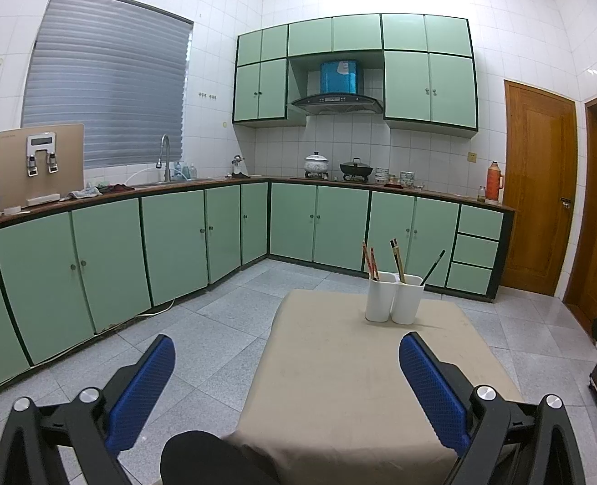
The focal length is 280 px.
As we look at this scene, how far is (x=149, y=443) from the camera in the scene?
697mm

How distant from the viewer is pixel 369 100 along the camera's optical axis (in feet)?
6.758

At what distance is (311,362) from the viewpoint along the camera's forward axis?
0.558 meters

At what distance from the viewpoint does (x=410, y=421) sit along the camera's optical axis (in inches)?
15.27

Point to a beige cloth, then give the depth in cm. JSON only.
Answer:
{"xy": [359, 391], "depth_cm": 47.0}

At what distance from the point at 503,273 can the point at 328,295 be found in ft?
7.811

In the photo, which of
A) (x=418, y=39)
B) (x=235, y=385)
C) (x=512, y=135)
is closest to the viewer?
(x=235, y=385)

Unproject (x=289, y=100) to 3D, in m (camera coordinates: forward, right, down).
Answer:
(2.445, -0.071, -1.368)

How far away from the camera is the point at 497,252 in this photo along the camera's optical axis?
1791mm

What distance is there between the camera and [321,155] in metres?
2.829

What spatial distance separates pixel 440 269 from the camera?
2.046 meters

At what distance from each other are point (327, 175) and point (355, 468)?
8.240 feet

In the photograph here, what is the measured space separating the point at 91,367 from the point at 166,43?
2.448 metres

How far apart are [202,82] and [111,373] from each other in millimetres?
2476

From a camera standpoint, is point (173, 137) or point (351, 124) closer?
point (173, 137)

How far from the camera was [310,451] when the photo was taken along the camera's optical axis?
34.6 centimetres

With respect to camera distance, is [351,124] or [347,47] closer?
[347,47]

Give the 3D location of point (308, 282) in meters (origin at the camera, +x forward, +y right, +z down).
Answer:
(2.243, 0.085, 0.323)
